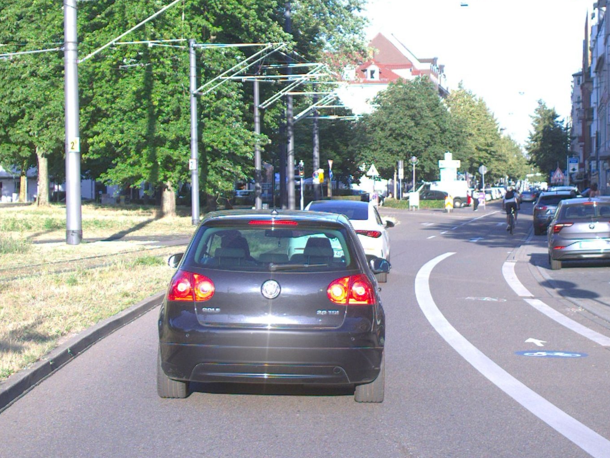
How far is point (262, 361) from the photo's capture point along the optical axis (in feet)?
35.9

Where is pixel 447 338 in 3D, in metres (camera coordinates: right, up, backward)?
(1.64, -1.25, -17.78)

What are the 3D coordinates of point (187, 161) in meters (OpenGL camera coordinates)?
(-4.89, 2.76, -63.75)

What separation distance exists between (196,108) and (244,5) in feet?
15.5

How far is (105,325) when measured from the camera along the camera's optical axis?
57.5 ft

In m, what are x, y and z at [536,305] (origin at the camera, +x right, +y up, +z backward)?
(3.55, -1.16, -23.61)

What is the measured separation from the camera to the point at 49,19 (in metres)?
62.1

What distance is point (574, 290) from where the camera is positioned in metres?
26.7

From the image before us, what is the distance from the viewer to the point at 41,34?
61918 millimetres

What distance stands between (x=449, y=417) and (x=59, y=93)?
53743mm

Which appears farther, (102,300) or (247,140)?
(247,140)

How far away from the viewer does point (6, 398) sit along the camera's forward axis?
36.3 feet

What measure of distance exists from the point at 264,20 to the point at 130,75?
6.15m

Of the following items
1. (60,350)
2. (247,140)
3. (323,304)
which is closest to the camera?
(323,304)

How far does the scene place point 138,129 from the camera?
203ft

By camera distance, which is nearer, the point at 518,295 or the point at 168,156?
the point at 518,295

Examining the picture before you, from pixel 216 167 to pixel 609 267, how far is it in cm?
3160

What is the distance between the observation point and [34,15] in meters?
71.0

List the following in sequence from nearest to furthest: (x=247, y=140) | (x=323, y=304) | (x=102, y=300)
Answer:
(x=323, y=304)
(x=102, y=300)
(x=247, y=140)

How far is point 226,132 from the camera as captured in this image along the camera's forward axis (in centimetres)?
6157

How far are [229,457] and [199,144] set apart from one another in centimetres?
5393

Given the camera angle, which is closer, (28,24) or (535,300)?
(535,300)

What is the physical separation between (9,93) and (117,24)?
12.1 meters
